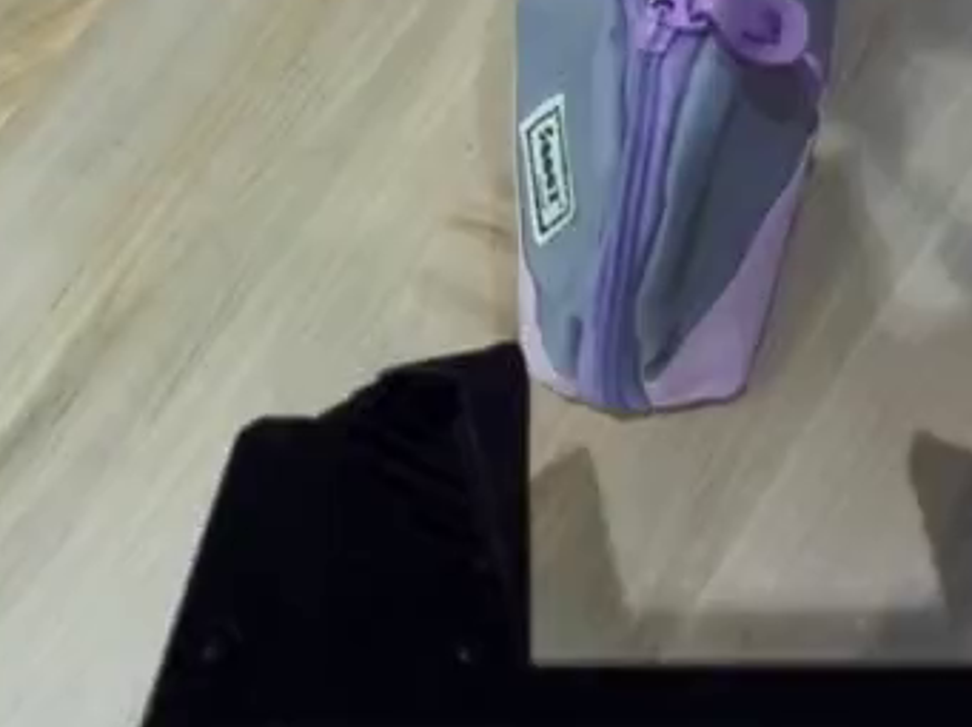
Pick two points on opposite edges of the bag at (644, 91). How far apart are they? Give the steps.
Physical size ≈ 8.7 cm
Opposite edges: (518, 89), (823, 96)
Size in pixels = √((823 − 518)² + (96 − 89)²) = 305 px
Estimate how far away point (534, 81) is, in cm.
30.6
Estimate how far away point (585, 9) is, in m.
0.27
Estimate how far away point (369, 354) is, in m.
0.35
